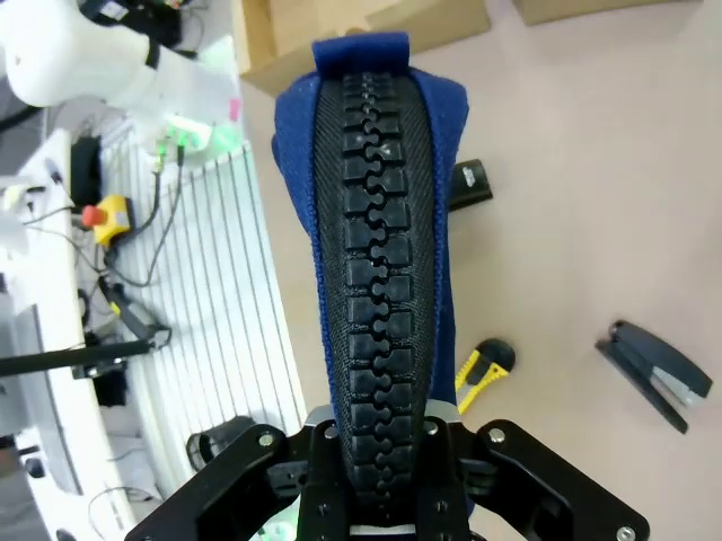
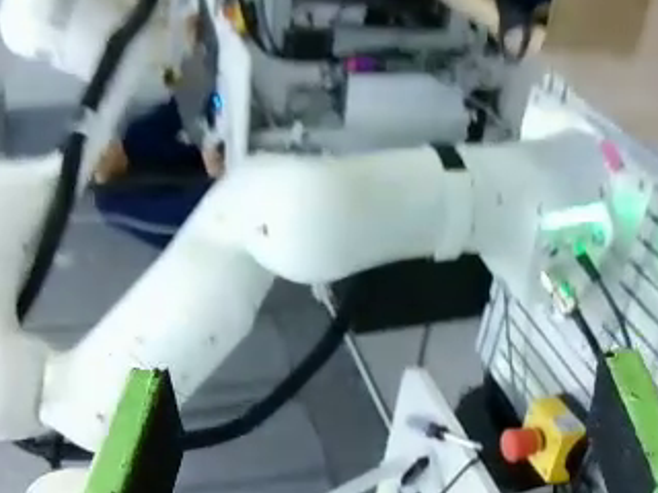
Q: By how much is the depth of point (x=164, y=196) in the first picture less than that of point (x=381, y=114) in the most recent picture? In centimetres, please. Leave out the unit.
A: 179.0
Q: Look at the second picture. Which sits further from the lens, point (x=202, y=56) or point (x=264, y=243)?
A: point (x=202, y=56)
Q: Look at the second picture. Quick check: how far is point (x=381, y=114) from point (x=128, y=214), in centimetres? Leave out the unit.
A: 96.2
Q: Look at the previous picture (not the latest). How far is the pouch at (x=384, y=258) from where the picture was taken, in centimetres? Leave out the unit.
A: 8.2
